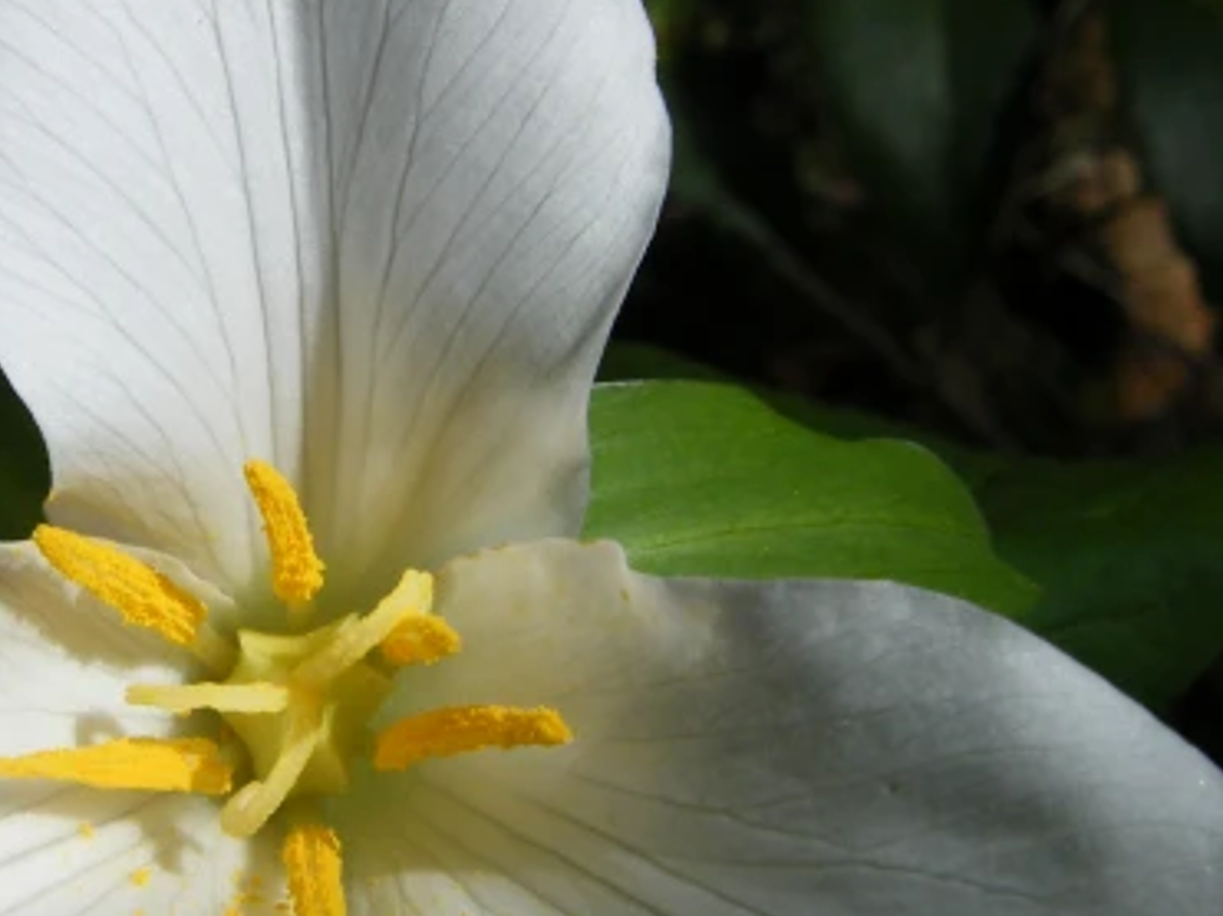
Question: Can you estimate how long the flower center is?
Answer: 2.4 cm

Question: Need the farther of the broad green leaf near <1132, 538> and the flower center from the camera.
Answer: The broad green leaf

